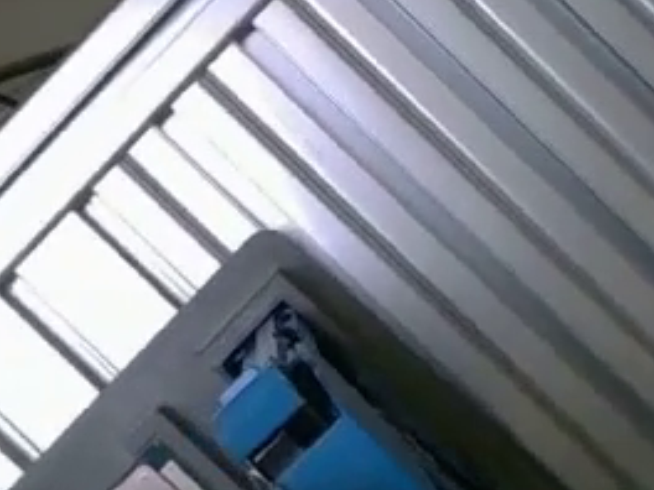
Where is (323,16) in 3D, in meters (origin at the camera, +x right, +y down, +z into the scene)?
(-0.002, -0.079, 0.336)

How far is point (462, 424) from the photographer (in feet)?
1.113

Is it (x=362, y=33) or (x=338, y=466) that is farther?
(x=362, y=33)

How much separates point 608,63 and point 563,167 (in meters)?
0.039

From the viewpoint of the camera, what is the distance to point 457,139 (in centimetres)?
33.9

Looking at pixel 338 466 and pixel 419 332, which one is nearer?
pixel 338 466

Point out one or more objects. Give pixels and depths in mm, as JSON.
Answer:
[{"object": "disk", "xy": [325, 454], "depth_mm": 178}]

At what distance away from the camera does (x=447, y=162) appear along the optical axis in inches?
13.36

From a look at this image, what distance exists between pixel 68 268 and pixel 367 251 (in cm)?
10.4

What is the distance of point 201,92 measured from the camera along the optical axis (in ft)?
1.092

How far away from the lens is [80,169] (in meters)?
0.329

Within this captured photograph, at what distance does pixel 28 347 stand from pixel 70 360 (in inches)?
0.60

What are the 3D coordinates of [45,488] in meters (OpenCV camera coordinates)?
(-0.096, 0.083, 0.323)

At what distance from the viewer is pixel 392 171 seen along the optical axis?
33.9 cm

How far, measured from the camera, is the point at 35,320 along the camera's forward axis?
1.085 feet

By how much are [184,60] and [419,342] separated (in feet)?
0.417

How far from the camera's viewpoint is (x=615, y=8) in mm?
342
